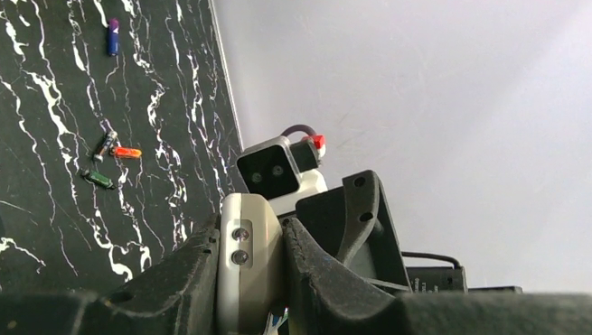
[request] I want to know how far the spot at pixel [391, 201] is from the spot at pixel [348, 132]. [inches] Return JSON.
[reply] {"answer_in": 6.3}
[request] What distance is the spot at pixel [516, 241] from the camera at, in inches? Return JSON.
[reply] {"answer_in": 29.2}
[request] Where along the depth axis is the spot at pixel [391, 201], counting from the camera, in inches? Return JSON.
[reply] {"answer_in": 30.8}
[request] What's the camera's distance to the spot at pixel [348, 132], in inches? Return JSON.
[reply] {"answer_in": 30.2}
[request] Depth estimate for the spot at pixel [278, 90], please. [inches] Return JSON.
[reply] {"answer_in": 30.7}
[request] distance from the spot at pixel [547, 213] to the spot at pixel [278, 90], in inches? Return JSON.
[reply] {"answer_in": 20.8}
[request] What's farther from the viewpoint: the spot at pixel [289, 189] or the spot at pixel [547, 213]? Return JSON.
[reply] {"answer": "spot at pixel [547, 213]"}
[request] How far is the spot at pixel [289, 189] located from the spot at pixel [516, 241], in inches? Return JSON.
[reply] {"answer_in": 24.1}
